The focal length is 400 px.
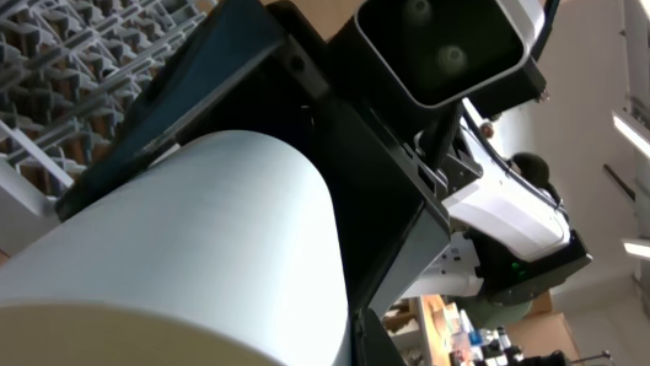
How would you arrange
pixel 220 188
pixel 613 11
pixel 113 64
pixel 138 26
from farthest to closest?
pixel 613 11 > pixel 138 26 > pixel 113 64 > pixel 220 188

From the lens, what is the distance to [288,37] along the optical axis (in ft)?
0.484

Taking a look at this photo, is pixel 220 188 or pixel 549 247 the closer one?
pixel 220 188

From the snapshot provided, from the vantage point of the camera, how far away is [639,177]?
12.474 ft

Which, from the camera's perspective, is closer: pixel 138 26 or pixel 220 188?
pixel 220 188

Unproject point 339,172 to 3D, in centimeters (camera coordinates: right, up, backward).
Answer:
(0.6, 0.4, -15.4)

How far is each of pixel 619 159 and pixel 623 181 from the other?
0.288 meters

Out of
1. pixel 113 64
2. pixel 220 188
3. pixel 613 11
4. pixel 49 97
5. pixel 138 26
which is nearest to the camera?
pixel 220 188

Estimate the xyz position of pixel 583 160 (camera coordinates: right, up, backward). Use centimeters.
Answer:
(263.4, 23.3, -392.8)

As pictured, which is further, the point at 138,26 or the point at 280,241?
the point at 138,26

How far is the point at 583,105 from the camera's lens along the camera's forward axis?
3.628 metres

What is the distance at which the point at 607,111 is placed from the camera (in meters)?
3.648

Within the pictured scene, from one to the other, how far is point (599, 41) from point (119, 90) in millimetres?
4004

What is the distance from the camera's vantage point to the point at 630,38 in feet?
10.514

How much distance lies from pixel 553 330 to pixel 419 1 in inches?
162.68

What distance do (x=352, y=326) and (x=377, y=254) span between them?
68 millimetres

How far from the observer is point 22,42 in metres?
0.426

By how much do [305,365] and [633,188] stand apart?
516.5cm

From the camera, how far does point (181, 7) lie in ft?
2.239

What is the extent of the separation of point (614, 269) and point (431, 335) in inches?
162.85

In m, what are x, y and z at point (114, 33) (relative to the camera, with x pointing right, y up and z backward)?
(-0.281, 0.200, -0.548)

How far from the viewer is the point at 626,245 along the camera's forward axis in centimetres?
421.5

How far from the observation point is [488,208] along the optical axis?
12.54 inches
